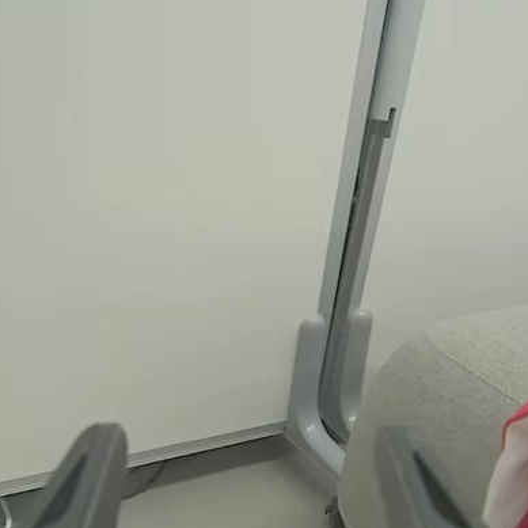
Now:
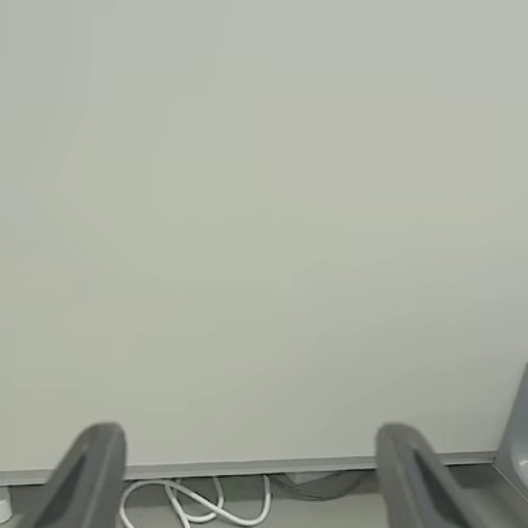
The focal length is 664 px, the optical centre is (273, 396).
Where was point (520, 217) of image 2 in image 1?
[265, 192]
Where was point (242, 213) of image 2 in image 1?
out of view
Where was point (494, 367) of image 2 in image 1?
[267, 341]
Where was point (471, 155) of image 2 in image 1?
[204, 133]
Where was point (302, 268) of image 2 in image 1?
[45, 264]
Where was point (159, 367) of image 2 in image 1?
out of view
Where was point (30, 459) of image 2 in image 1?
out of view
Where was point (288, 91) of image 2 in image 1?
out of view
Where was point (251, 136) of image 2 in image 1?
out of view
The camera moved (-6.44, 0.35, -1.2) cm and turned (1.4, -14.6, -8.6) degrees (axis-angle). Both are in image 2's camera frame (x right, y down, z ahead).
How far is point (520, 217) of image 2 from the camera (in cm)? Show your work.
In image 1: (265, 192)
Lens distortion: small
With the camera's turn undone = (265, 192) rotated by (-1.4, 14.6, 8.6) degrees = (467, 217)
Disparity in x = 467 - 520 = -53 px
Pixels from centre = 467 - 273 = 194 px
Depth = (focal length × move right - pixels from centre × move ahead) / disparity = (664 × (-6.44) - 194 × (-1.2)) / (-53) = (-4276.16 - (-232.8)) / (-53) = -4043.36 / (-53) = 76.3 cm
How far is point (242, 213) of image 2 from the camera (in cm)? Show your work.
In image 1: out of view, so can't triangulate
Depth by eye ≈ 67.9 cm
